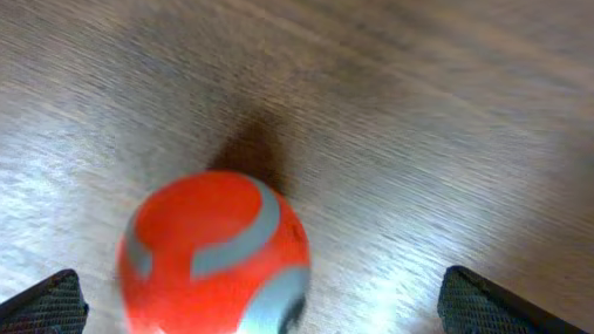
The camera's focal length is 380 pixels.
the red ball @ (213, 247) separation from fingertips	16 millimetres.
